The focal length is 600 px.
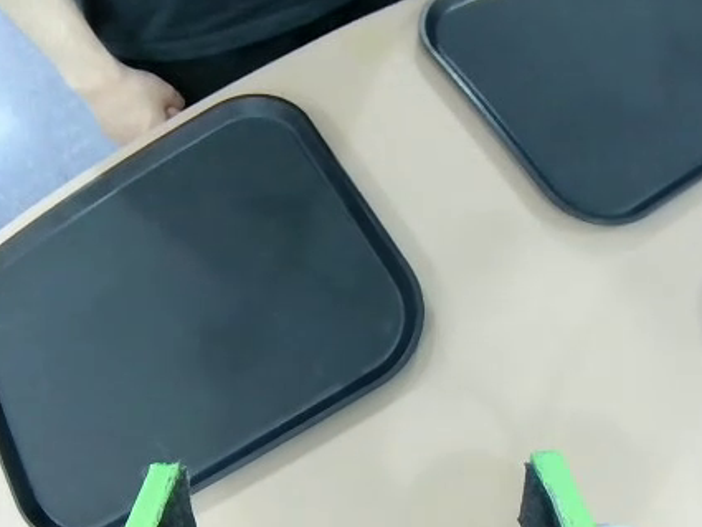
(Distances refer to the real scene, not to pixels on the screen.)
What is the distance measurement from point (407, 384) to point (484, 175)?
0.557 feet

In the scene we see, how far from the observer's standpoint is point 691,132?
0.442m

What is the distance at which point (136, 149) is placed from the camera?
1.562 ft

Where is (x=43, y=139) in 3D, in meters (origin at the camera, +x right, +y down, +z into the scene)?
(-0.905, -0.379, 1.587)

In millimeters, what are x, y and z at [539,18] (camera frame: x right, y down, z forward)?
(170, -225, 497)

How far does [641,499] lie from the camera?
0.353m

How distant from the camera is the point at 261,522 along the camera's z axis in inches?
14.82

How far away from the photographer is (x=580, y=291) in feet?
1.343

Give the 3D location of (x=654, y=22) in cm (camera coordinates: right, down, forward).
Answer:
(28.6, -23.4, 48.7)

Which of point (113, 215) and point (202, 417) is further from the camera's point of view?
point (113, 215)

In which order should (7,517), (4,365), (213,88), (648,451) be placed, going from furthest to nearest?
(213,88)
(4,365)
(7,517)
(648,451)

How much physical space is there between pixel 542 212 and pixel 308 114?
8.04 inches

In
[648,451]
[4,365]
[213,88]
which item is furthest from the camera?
[213,88]

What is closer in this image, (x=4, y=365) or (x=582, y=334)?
(x=582, y=334)

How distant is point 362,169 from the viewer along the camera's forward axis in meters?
0.461

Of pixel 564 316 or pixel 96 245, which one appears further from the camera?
pixel 96 245

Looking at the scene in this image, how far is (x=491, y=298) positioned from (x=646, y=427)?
145 mm

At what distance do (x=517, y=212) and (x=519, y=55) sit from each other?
0.151 metres

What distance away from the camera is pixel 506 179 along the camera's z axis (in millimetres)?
446

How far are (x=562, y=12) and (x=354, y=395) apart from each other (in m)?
0.391

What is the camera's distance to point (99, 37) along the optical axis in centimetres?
52.9

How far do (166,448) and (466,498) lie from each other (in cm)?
21.2

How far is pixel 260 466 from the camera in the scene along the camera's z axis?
1.281ft
